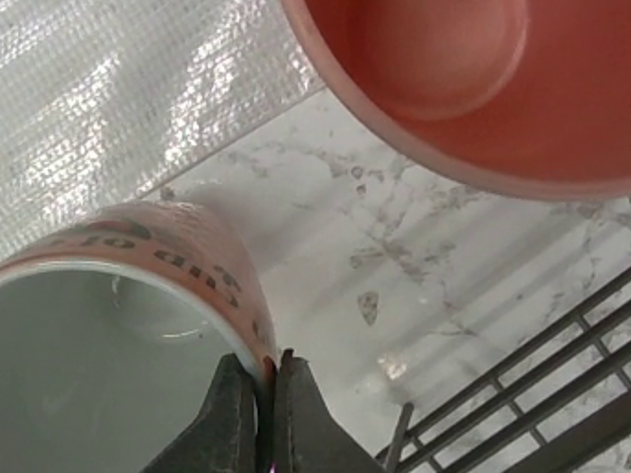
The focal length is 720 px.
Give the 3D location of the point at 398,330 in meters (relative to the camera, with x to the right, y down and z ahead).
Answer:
(0.027, 0.031, 0.236)

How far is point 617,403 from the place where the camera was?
124 mm

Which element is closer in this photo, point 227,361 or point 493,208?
point 227,361

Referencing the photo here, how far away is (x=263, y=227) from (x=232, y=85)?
45mm

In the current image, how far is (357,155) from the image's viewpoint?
22.9 centimetres

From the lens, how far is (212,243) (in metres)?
0.15

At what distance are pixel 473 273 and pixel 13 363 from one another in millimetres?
143

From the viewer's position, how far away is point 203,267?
0.443 feet

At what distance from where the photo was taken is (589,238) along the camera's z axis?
23.2 cm

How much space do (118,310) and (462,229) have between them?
4.31 inches

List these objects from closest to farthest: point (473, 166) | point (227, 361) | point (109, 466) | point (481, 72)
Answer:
point (473, 166), point (227, 361), point (109, 466), point (481, 72)

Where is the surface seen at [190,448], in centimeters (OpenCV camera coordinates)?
(-1.7, 2.8, 9.5)

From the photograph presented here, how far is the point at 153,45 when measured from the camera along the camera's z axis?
224 mm

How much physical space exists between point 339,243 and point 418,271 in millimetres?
27

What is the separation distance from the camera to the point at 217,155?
9.00 inches

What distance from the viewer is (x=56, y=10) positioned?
0.730 feet

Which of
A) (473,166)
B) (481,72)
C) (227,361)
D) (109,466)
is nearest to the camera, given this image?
(473,166)

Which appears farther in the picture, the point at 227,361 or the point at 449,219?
the point at 449,219

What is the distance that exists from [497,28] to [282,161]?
76 mm

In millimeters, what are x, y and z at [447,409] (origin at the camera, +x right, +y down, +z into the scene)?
(44, 57, 238)

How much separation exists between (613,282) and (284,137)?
0.12 m

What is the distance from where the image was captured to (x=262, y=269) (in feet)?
0.76

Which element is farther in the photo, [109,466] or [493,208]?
[493,208]
